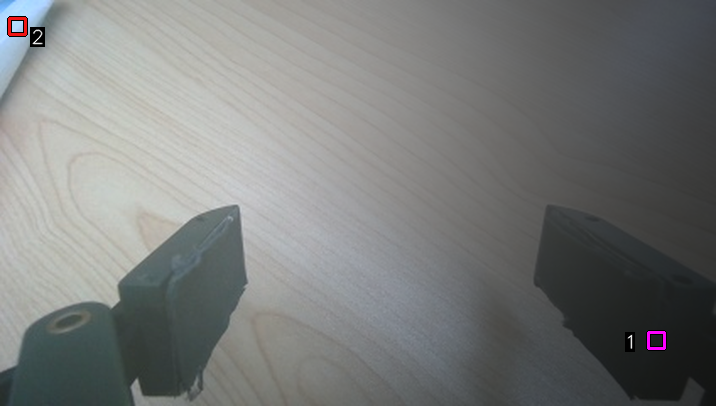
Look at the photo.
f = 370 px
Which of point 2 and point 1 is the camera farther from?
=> Point 2.
